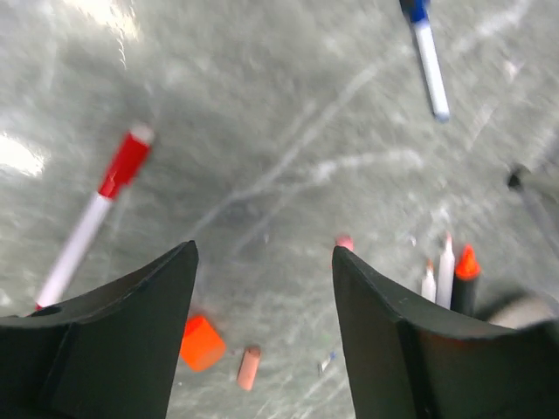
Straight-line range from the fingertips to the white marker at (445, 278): 0.245 m.
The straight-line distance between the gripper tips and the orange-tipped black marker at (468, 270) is 0.263 m.
